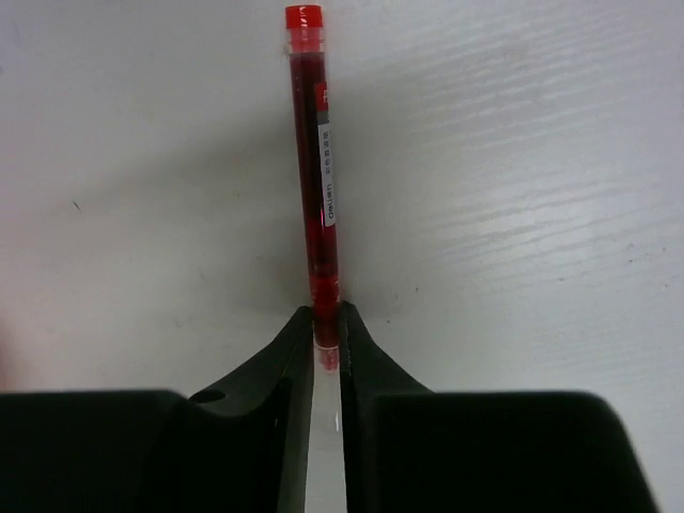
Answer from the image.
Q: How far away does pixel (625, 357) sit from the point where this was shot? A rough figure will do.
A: Around 15 cm
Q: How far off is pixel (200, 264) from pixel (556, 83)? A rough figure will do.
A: Around 12 cm
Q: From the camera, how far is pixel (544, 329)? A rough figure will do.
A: Around 15 cm
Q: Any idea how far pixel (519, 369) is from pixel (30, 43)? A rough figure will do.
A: Around 19 cm
